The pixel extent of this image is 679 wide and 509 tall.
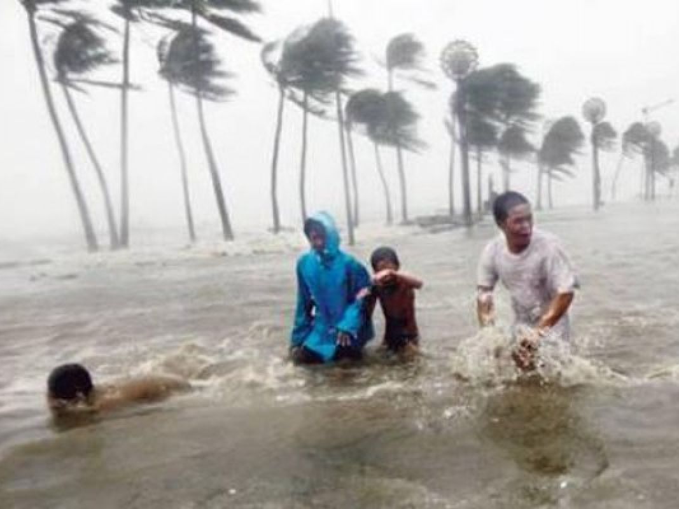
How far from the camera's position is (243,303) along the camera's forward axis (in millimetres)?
12446

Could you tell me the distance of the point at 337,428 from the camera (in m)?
4.79

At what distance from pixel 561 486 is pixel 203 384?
3577 mm

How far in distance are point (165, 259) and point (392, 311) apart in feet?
67.7

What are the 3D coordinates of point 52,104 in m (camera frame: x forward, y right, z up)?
(29.11, -10.15, 5.32)

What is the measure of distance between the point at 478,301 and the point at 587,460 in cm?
204

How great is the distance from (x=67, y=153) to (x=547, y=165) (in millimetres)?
53930

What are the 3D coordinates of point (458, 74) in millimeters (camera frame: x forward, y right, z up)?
(35435, 5175, 7843)

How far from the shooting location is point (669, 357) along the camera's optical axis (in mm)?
6337

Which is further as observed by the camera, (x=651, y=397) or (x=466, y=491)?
(x=651, y=397)

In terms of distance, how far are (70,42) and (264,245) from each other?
10.1 meters

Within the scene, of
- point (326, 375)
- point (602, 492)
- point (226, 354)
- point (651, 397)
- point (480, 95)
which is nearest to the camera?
point (602, 492)

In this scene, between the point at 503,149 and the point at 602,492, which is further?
the point at 503,149

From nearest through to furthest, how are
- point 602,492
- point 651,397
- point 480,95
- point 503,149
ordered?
point 602,492 → point 651,397 → point 480,95 → point 503,149

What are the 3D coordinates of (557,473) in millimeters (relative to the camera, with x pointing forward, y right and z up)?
(3655, 978, -986)

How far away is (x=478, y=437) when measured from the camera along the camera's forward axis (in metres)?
4.36

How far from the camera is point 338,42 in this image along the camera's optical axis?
3832cm

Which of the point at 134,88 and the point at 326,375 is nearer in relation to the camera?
the point at 326,375

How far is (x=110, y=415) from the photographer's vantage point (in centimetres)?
554

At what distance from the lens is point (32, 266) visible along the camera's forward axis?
26893 mm

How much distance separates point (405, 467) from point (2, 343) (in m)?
7.20

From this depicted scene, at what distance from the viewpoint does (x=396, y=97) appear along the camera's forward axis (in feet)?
160

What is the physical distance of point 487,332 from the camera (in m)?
5.62
